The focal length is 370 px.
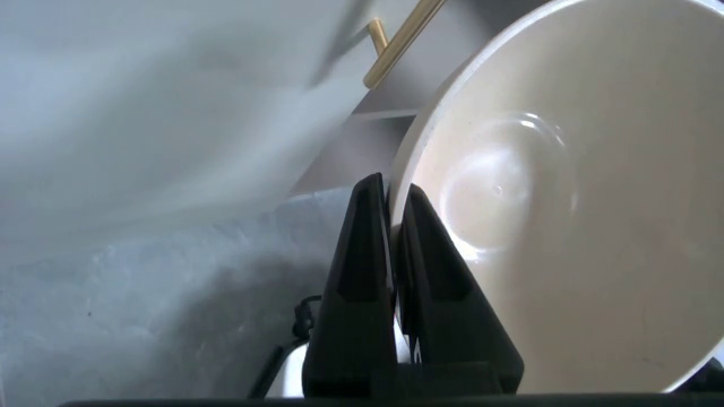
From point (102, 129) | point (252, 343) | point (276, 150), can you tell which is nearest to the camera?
point (102, 129)

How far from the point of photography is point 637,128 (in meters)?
0.157

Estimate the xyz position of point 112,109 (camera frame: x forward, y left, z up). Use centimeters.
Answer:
(23.1, 15.5, 6.3)

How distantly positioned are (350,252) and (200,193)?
418 mm

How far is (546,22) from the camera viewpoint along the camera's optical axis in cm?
11.6

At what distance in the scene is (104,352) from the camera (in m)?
0.591

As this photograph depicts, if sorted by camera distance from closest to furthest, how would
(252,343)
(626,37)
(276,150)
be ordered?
1. (626,37)
2. (276,150)
3. (252,343)

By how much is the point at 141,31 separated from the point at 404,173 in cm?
16.2

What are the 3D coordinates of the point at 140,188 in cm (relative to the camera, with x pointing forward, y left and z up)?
(37.2, 22.1, 2.1)

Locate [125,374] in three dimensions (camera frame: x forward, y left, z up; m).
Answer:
(0.597, 0.381, -0.269)

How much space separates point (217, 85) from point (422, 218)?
203mm

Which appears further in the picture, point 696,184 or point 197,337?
point 197,337

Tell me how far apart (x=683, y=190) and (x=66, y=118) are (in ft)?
1.072

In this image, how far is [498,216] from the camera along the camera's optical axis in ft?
0.577

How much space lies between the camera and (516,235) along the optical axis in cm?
17.9

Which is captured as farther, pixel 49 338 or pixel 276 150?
pixel 49 338

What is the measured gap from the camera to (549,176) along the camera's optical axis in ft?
0.577

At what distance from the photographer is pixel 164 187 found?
15.40 inches

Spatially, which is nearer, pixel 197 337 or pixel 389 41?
pixel 389 41

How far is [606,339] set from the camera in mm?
155

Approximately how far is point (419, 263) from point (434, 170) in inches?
2.99

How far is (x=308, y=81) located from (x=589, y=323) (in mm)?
239

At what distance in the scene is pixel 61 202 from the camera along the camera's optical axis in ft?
1.110
